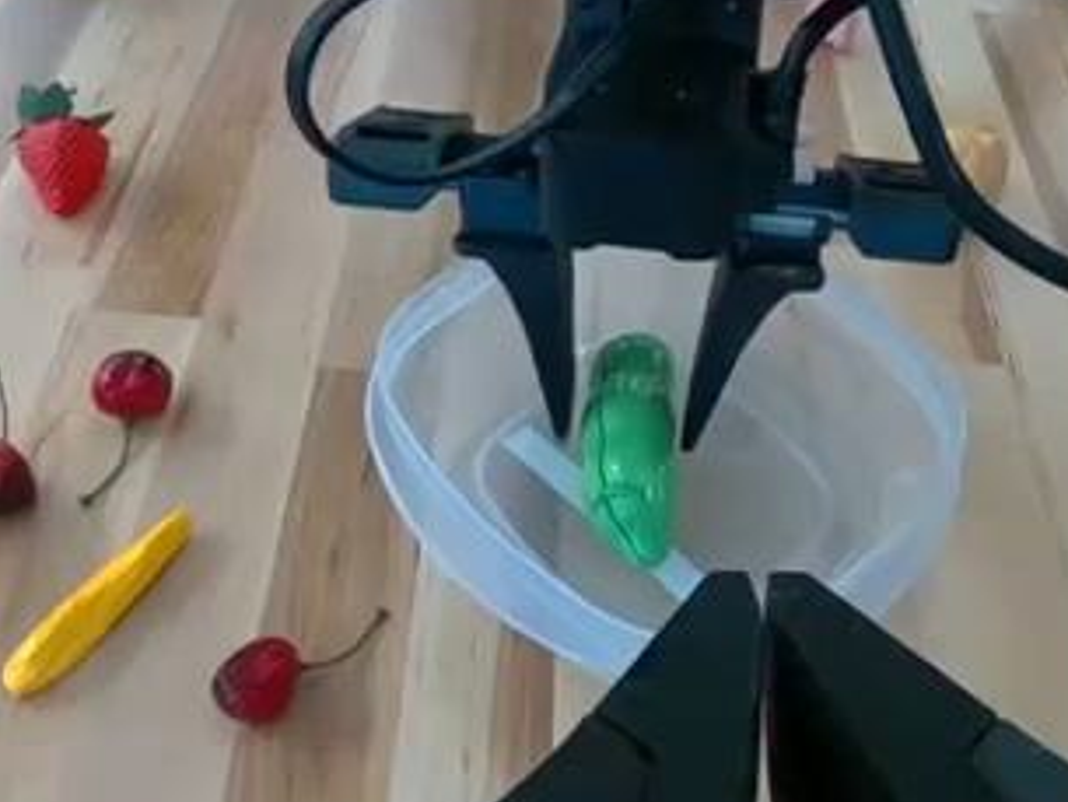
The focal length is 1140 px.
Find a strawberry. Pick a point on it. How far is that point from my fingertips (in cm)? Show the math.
Where the fingertips would meet: at (779, 634), depth ~ 11.0 cm
Strawberry: at (61, 141), depth ~ 42.1 cm
Ahead = object depth - fingertip depth = 42.1 - 11.0 = 31.1 cm
Right of the fingertips ~ -23.9 cm
Down from the fingertips ~ -12.9 cm
Total distance = sqrt(ahead**2 + right**2 + down**2) = sqrt(31.1**2 + (-23.9)**2 + (-12.9)**2) = 41.3 cm
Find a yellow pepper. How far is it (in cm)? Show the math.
Position in the image: (92, 611)
Edge pixels: (12, 690), (188, 515)
Span in pixels = sqrt((188 - 12)**2 + (690 - 515)**2) = 248 px
True span ~ 6.8 cm
Depth = focal length * true span / span in pixels = 1140 * 6.8 / 248 = 31.3 cm
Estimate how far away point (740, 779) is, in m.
0.07
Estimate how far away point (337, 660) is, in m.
0.34
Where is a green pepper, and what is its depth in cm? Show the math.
Position in the image: (632, 453)
Edge pixels: (583, 450), (677, 450)
Span in pixels = 677 - 583 = 94 px
True span ~ 2.9 cm
Depth = focal length * true span / span in pixels = 1140 * 2.9 / 94 = 35.2 cm
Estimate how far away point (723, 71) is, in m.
0.28
